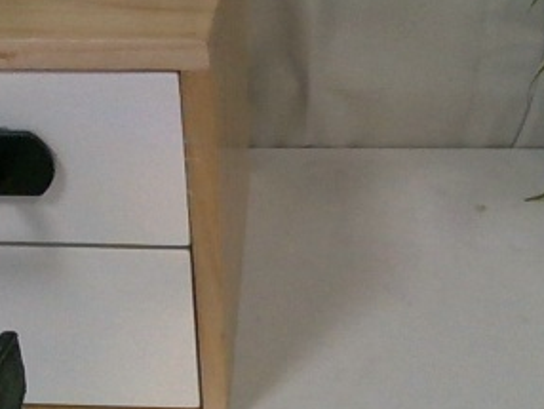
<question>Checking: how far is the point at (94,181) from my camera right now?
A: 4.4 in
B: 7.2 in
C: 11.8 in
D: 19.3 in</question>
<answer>C: 11.8 in</answer>
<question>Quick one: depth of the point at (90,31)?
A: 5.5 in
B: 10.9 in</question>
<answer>B: 10.9 in</answer>
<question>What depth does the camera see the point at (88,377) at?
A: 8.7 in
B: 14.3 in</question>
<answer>B: 14.3 in</answer>
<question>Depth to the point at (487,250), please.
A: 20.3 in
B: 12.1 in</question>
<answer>A: 20.3 in</answer>
